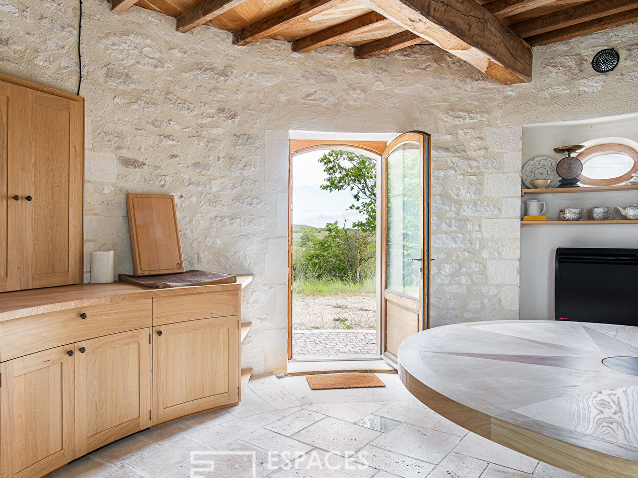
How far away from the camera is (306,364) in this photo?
159 inches

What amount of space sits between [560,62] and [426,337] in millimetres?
2843

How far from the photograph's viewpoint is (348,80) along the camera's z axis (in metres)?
3.83

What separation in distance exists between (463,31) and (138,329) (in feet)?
8.73

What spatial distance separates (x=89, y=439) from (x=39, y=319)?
71cm

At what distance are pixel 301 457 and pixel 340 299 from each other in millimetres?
4099

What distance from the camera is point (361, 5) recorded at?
303cm

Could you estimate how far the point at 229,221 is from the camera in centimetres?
347

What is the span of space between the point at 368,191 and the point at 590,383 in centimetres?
500

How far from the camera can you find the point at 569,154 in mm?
3707

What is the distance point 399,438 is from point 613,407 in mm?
1687

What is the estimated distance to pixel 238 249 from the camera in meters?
3.51

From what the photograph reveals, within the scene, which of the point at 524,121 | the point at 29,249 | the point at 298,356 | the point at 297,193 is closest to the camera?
the point at 29,249

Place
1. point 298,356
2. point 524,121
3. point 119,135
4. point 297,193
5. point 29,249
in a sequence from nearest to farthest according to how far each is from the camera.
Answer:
point 29,249, point 119,135, point 524,121, point 298,356, point 297,193

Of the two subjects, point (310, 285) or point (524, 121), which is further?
point (310, 285)

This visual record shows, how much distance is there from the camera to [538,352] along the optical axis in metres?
1.66

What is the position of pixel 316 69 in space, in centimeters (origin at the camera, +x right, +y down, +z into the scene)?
(-3, -141, 375)

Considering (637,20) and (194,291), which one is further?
(637,20)

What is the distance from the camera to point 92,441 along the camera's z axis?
224cm

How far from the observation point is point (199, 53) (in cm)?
334

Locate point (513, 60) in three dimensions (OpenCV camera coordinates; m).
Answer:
(1.42, -1.31, 3.38)

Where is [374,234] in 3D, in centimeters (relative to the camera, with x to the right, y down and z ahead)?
(76, -7, 630)

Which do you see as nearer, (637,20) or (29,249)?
(29,249)
